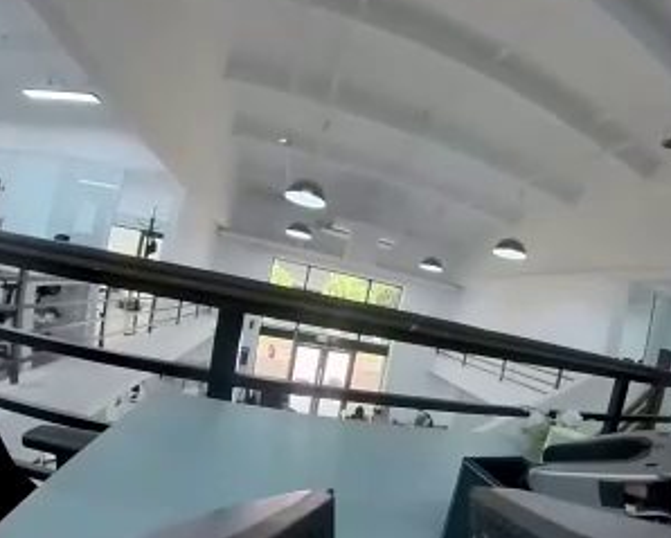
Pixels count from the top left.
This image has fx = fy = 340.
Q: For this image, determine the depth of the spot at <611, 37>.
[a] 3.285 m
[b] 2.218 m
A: [b]
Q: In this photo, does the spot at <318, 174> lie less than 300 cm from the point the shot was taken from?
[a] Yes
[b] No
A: [b]
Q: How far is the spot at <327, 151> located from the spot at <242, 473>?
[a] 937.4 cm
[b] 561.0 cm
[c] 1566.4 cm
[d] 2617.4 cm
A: [b]
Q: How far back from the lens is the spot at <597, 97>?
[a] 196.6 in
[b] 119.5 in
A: [b]
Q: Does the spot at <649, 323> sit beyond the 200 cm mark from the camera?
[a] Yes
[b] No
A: [a]
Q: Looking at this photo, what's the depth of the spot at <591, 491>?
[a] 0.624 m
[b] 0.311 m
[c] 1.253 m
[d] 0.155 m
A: [d]
